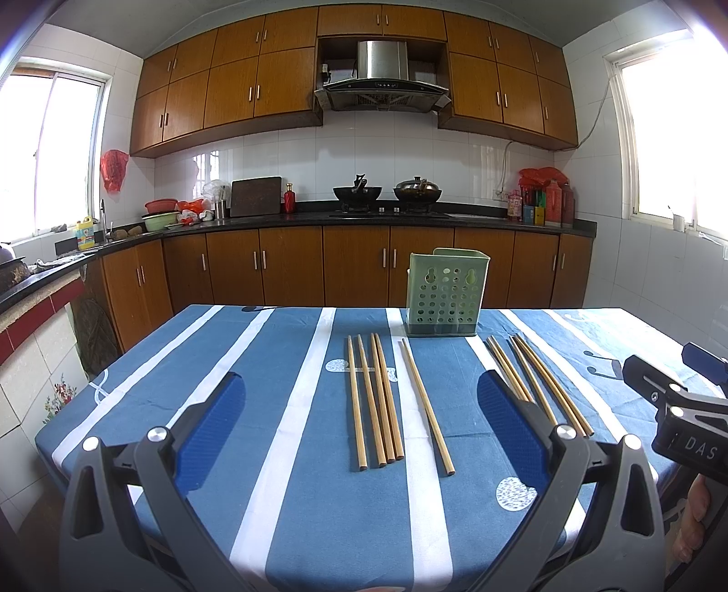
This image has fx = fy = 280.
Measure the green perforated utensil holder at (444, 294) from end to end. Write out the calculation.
Real size: about 15.8 cm
Endpoints: (444, 336), (450, 247)
Apparent size = sqrt((450 - 444)^2 + (336 - 247)^2) = 89 px
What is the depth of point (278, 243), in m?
1.557
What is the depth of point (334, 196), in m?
2.021
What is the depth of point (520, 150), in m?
1.861
